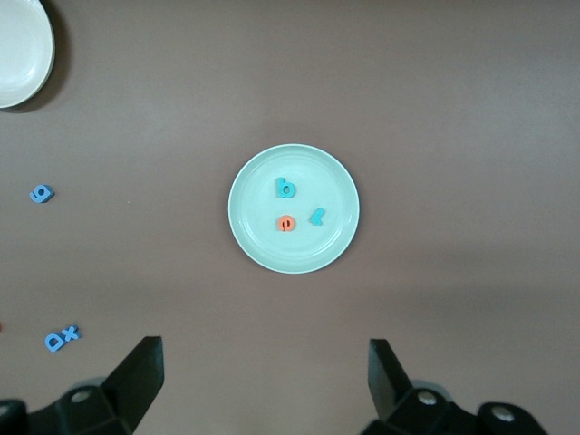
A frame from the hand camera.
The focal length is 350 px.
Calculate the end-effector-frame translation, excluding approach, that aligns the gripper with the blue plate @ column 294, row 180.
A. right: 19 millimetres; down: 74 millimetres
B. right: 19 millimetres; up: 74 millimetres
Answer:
B
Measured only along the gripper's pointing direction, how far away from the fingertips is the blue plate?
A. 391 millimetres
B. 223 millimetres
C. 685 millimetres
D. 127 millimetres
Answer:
A
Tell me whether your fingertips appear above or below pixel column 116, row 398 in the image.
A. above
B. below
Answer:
A
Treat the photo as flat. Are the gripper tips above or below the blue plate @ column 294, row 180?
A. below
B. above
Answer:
A
